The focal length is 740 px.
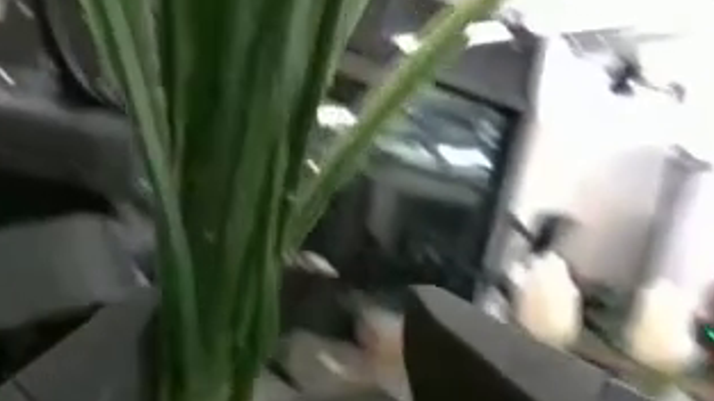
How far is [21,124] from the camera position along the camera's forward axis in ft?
0.696

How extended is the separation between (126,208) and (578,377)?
0.178m

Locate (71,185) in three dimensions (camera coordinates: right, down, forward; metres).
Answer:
(-0.087, -0.005, 0.216)

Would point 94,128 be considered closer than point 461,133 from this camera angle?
Yes

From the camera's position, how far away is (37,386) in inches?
2.70

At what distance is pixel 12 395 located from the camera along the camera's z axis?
0.067 meters

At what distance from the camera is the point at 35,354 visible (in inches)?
6.40

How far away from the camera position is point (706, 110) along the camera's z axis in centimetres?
439.9

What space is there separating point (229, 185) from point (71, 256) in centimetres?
8.4

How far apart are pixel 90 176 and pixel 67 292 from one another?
64mm

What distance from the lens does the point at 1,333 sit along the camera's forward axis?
0.521ft

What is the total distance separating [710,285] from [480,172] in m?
2.055

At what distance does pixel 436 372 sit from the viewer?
0.096m

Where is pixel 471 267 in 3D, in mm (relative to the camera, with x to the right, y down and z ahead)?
(844, 516, 5931)

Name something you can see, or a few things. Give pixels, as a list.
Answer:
- leafy stem (201,137)

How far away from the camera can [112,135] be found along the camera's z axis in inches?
8.79
